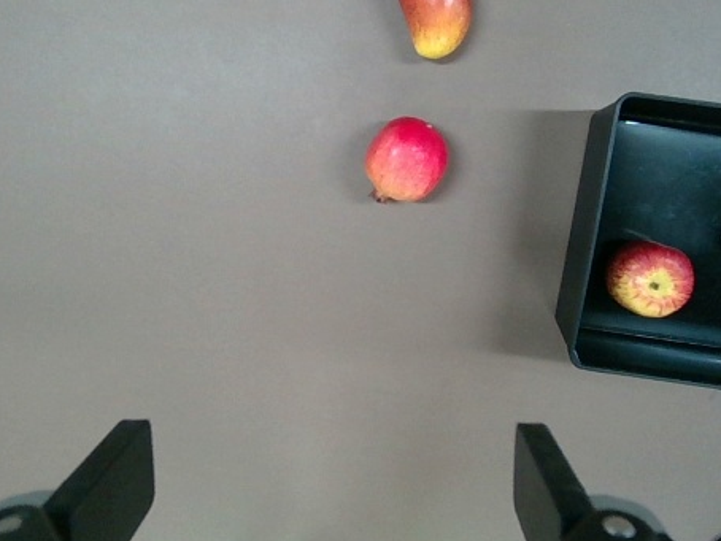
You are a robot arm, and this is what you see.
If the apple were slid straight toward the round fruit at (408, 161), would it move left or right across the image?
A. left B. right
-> A. left
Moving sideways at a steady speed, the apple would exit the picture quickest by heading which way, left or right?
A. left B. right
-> B. right
